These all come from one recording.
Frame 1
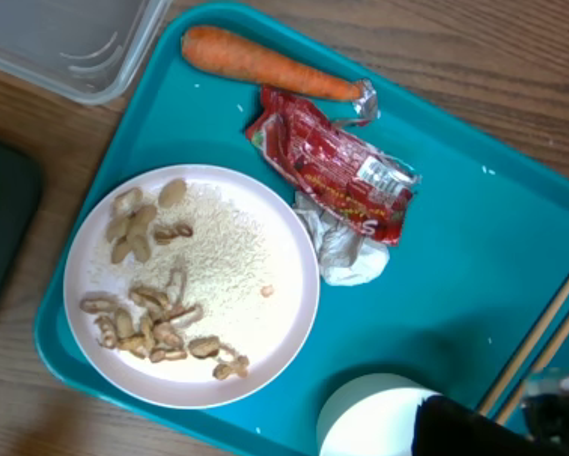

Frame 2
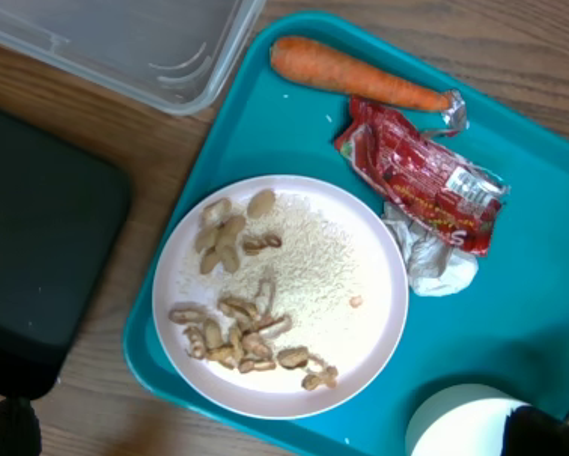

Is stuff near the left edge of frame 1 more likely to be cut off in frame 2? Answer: no
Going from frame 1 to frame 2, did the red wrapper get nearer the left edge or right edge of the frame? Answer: right edge
